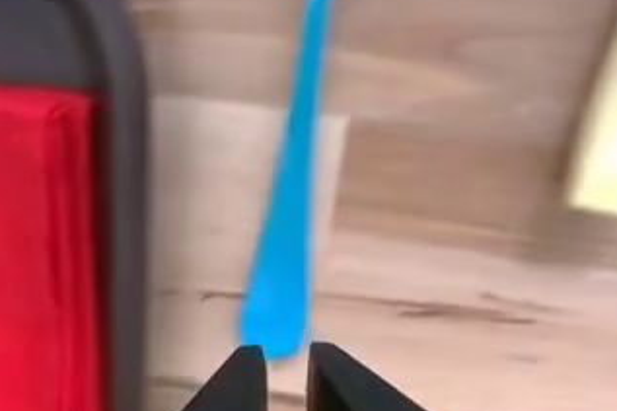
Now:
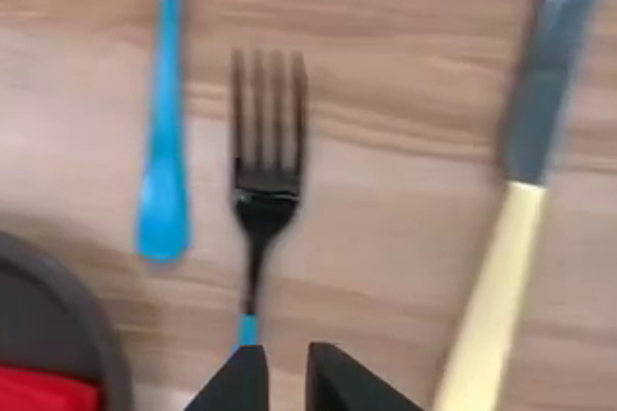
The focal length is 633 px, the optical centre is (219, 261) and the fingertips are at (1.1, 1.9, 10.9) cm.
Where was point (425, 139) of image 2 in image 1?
out of view
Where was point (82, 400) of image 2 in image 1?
[77, 115]
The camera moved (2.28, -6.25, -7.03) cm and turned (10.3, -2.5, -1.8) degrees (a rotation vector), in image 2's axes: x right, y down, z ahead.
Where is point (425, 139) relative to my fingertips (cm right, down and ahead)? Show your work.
In image 1: out of view, so can't triangulate
Depth by eye ≈ 20.6 cm
Right of the camera = (x - centre x) × depth / focal length = (425 - 219) × 20.6 / 633 = 6.7 cm
Down from the camera = (y - centre y) × depth / focal length = (139 - 261) × 20.6 / 633 = -4.0 cm
From the fingertips = (right, down, depth) - fingertips = (6.7, -4.0, 20.6) - (1.1, 1.9, 10.9) = (5.6, -5.9, 9.7) cm
Would closing now pinch that exact spot? no
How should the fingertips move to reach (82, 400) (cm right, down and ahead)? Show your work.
In image 1: (77, 115)
Lens distortion: small
Without the rotation = (77, 115) rotated by (-10.3, 2.5, 1.8) degrees = (112, 228)
Parallax in y = 228 - 400 = -172 px
Pixels from centre = 228 - 261 = -33 px
Depth = (focal length × move down - pixels from centre × move ahead) / parallax = (633 × (-6.25) - (-33) × (-7.03)) / (-172) = (-3956.25 - 231.99) / (-172) = -4188.24 / (-172) = 24.4 cm
Right of the camera = (x - centre x) × depth / focal length = (82 - 219) × 24.4 / 633 = -5.3 cm
Down from the camera = (y - centre y) × depth / focal length = (400 - 261) × 24.4 / 633 = 5.4 cm
From the fingertips = (right, down, depth) - fingertips = (-5.3, 5.4, 24.4) - (1.1, 1.9, 10.9) = (-6.4, 3.5, 13.5) cm
Would closing now pinch that exact spot? no
